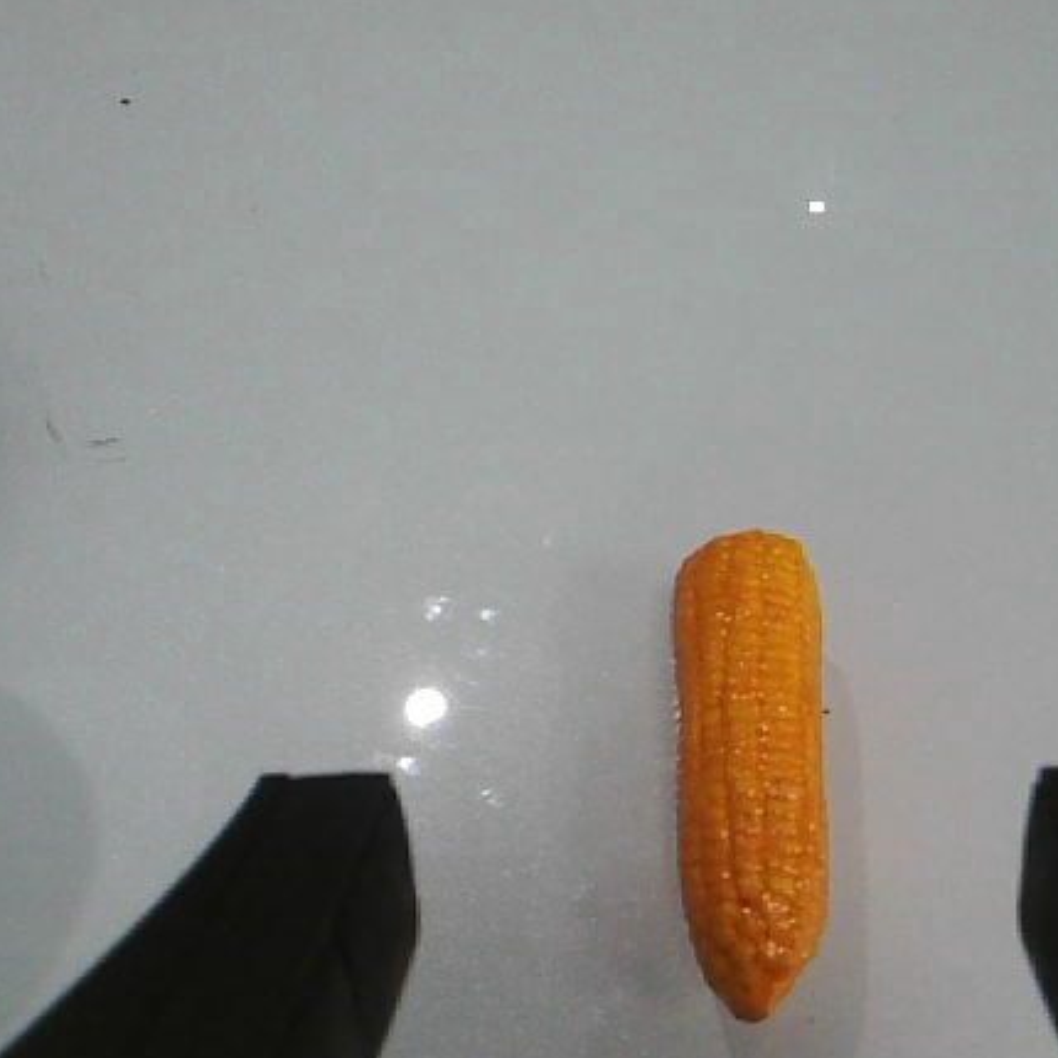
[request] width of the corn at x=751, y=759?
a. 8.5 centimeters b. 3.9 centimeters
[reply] b
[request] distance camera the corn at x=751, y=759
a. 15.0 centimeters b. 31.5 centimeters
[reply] b
